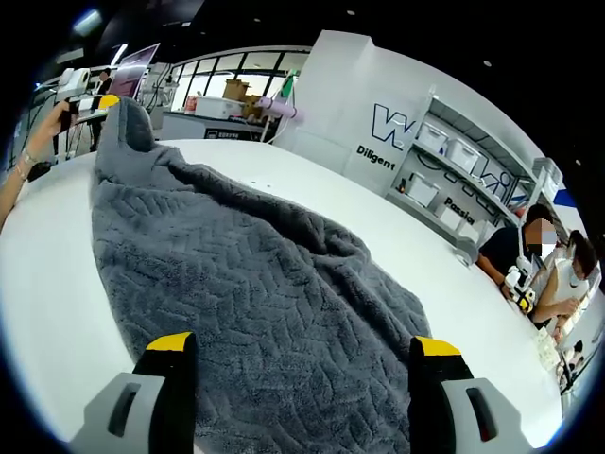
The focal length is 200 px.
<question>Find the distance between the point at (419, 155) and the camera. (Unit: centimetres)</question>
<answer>191.0 centimetres or so.</answer>
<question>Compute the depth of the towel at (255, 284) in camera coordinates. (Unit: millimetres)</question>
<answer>Its depth is about 180 millimetres.</answer>
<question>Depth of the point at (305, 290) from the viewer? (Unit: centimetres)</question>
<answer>Around 19.3 centimetres.</answer>
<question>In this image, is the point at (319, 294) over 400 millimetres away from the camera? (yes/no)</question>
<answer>No.</answer>
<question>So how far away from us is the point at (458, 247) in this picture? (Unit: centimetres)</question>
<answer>60.4 centimetres or so.</answer>
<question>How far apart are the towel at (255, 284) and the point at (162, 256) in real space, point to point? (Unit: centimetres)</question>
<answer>I get 9.7 centimetres.</answer>
